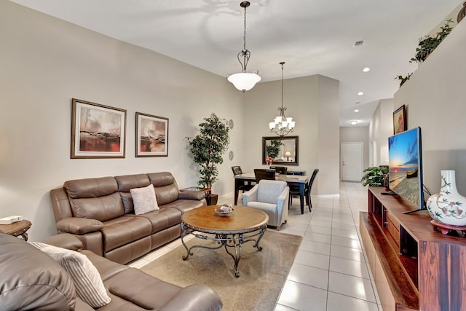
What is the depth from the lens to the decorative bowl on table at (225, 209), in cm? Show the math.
Edge pixels: (215, 210), (234, 210)
True span across the view ≈ 23.4 cm
Apparent span = 234 − 215 = 19 px
Focal length ≈ 220 px
Distance from the camera = focal length × true span / apparent span = 220 × 23.4 / 19 = 270.9 cm
